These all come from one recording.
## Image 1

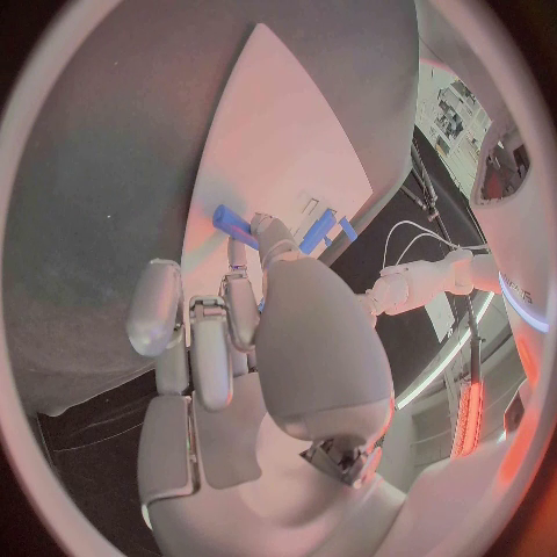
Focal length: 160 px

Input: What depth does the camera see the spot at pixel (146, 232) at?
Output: 8.3 centimeters
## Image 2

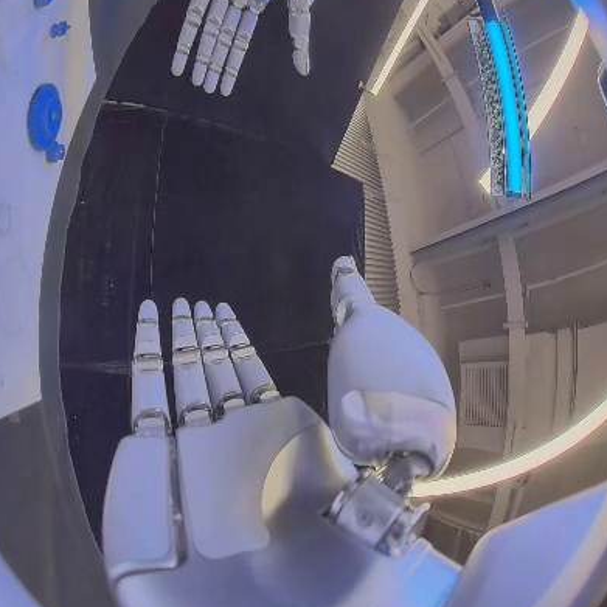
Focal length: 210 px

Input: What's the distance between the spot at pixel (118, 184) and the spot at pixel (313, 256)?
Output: 88.1 centimeters
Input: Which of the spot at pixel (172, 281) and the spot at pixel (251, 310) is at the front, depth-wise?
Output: the spot at pixel (172, 281)
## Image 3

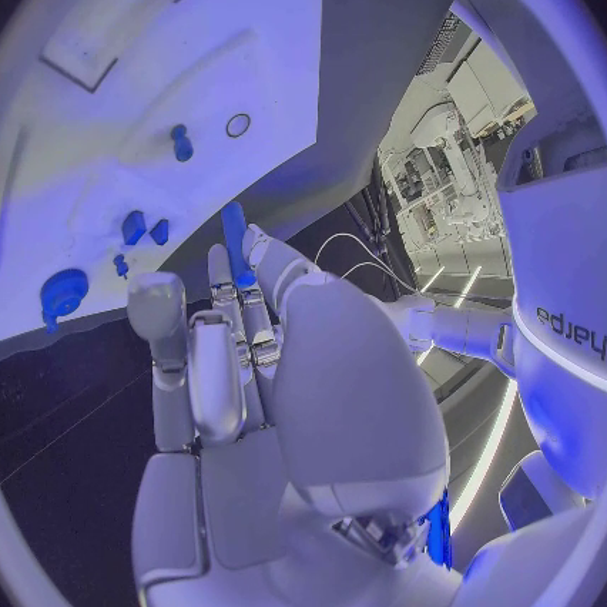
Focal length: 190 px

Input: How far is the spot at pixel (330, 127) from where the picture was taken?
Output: 21.0 centimeters
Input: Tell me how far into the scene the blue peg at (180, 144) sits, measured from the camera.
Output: 9.6 centimeters
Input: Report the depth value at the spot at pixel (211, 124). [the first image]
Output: 6.5 centimeters
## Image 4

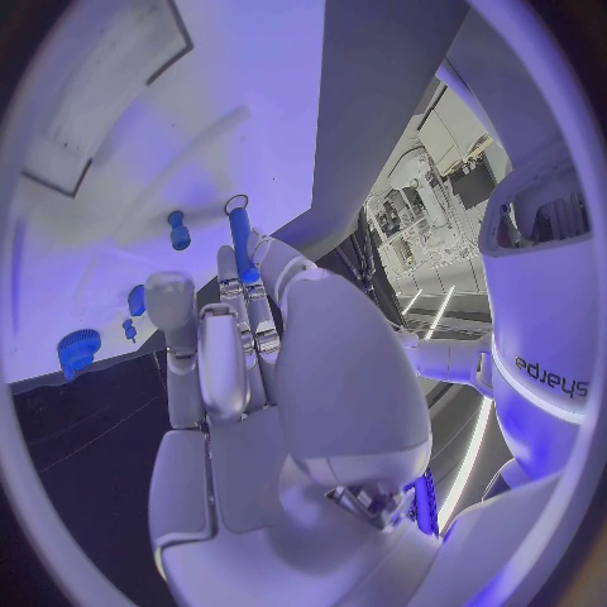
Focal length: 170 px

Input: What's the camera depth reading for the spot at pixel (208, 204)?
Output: 10.9 centimeters
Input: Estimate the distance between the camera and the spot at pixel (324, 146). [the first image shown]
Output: 12.1 centimeters
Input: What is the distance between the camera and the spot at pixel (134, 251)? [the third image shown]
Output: 17.3 centimeters
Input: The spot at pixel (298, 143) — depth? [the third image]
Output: 21.0 centimeters
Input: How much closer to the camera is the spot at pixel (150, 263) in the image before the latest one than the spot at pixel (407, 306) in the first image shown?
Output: 11.1 centimeters
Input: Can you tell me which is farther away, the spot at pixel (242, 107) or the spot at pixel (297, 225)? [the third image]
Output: the spot at pixel (297, 225)
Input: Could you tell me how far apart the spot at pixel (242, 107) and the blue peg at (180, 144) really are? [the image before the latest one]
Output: 5.7 centimeters
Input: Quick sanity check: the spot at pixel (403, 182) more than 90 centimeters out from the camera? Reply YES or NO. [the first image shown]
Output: NO
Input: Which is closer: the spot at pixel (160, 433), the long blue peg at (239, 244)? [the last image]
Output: the long blue peg at (239, 244)
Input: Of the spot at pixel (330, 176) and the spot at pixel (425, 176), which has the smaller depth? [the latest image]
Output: the spot at pixel (330, 176)
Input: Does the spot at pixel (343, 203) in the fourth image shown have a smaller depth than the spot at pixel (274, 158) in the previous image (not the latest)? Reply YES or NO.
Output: NO
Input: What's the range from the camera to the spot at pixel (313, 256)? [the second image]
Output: 101.1 centimeters
